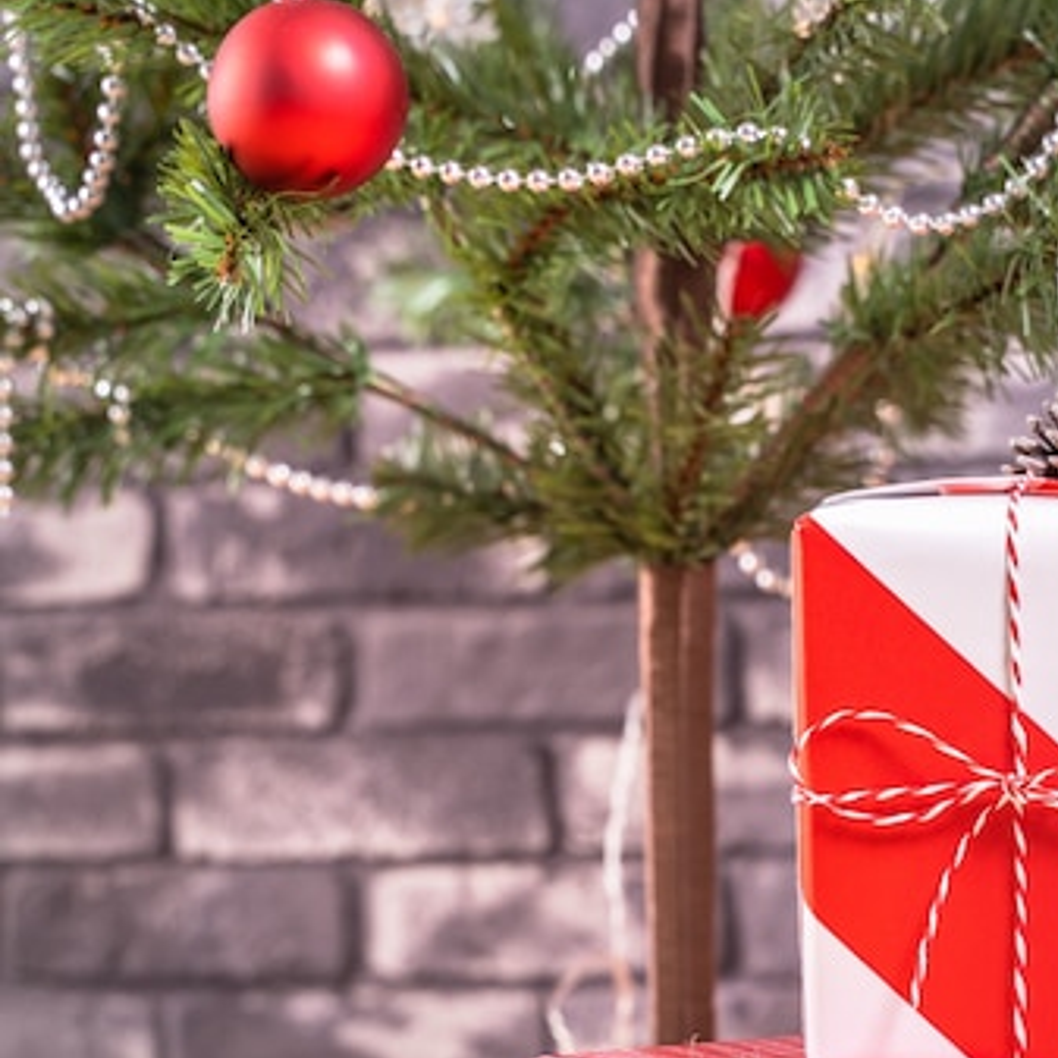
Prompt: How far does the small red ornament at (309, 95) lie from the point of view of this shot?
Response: Somewhere near 1.13 m.

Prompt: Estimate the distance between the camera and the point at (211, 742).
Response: I'd say 1.96 m.

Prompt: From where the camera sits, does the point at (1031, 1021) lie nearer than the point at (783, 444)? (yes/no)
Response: Yes.

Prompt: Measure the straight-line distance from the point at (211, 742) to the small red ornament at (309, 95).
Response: 0.86 m

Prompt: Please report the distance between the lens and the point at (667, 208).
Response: The camera is 1.22 m from the point at (667, 208).

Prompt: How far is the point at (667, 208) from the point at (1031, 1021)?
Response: Roughly 0.29 m.

